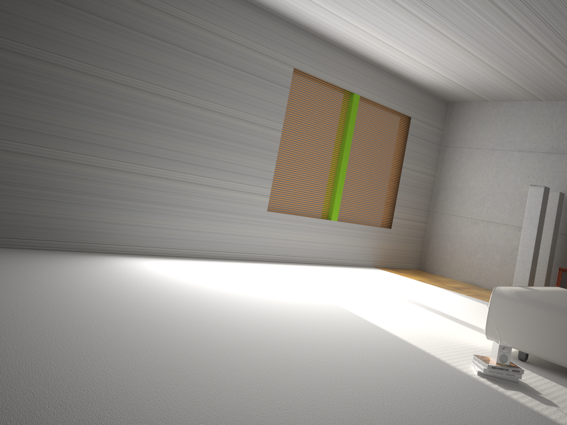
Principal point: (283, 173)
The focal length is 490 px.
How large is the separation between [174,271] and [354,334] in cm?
193

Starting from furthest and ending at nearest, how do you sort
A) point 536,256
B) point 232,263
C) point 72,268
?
point 536,256 > point 232,263 > point 72,268

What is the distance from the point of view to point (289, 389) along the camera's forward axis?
246 cm

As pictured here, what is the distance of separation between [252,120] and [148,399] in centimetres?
436

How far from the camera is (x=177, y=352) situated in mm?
2674

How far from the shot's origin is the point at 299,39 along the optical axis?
6.50 meters

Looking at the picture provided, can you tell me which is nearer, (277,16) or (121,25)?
(121,25)

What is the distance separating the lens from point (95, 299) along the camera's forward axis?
133 inches

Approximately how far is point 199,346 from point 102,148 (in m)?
2.77

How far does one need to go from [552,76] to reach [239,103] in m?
4.22

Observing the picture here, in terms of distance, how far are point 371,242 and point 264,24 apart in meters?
3.88

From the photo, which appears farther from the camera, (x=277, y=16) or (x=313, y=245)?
(x=313, y=245)

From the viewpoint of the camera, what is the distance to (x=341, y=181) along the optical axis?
7.33 m

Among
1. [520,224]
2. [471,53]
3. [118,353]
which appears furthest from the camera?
[520,224]

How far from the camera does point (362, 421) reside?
2254 mm

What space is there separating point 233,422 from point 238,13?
4809 millimetres

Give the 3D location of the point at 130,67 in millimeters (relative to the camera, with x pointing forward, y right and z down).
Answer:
(5012, -1568, -1087)

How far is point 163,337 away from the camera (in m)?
2.87

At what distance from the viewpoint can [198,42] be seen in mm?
5505

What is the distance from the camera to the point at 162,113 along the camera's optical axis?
5.30m

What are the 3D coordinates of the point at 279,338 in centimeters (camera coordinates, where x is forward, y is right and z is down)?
(326, -3, 110)

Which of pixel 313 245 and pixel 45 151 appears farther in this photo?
pixel 313 245

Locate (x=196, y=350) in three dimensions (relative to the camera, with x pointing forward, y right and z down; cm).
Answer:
(277, -49, 100)
